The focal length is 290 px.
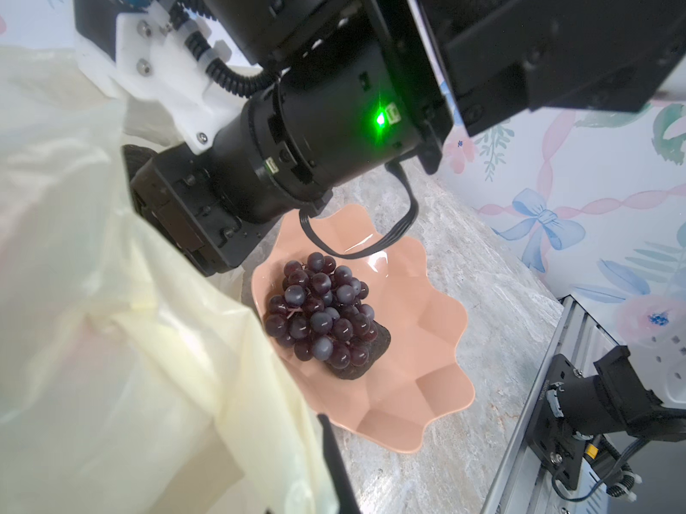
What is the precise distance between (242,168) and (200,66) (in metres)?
0.052

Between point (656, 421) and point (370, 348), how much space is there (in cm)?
34.5

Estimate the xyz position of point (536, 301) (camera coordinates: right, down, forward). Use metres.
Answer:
(0.369, 0.082, 0.592)

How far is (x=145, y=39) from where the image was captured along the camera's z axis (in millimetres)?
132

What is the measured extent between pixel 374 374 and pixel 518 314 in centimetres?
35.6

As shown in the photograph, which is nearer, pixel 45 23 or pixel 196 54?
pixel 196 54

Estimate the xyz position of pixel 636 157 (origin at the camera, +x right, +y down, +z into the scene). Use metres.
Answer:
(0.498, -0.159, 0.544)

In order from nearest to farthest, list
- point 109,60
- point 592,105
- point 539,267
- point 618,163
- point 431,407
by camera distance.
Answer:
point 592,105 → point 109,60 → point 431,407 → point 618,163 → point 539,267

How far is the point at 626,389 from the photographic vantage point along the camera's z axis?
1.216ft

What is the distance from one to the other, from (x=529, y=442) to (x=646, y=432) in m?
0.115

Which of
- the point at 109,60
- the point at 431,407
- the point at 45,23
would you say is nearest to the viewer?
the point at 109,60

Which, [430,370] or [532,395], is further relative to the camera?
[532,395]

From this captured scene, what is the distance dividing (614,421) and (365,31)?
1.628ft

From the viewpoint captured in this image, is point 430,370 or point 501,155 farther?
point 501,155

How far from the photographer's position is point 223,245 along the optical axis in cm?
14.4

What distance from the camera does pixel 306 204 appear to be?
15.0 centimetres

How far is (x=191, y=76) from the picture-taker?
0.464 feet

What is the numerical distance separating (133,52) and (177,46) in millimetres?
21

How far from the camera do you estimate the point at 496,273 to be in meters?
0.581

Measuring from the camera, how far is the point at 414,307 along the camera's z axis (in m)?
0.388

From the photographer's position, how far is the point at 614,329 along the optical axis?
641 mm

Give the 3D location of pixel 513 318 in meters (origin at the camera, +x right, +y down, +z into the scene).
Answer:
(0.292, 0.101, 0.526)

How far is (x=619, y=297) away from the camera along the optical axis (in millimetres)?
621
